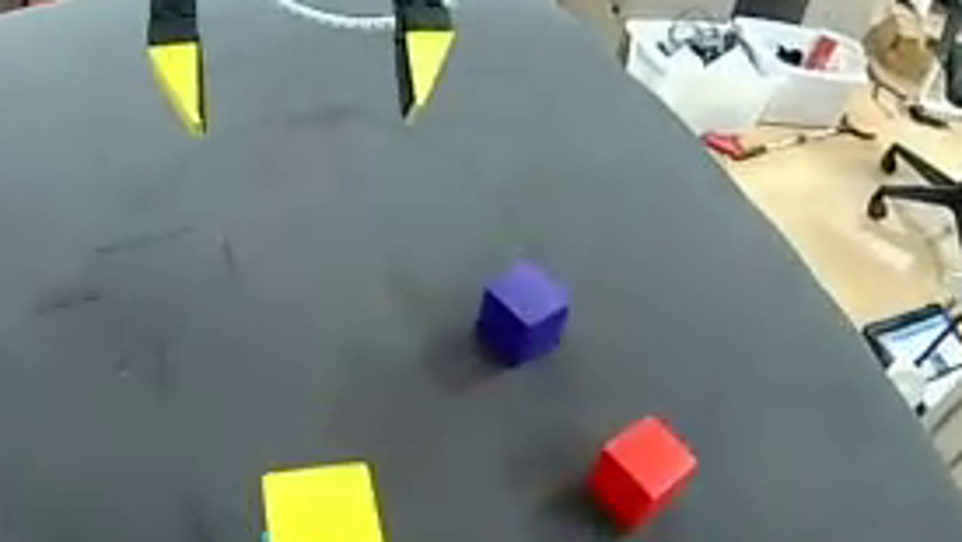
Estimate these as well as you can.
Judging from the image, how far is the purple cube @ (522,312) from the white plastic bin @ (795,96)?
2.049 meters.
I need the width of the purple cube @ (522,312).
0.042 meters.
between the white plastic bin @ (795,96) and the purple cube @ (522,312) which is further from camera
The white plastic bin.
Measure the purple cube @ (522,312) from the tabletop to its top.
0.031 meters.
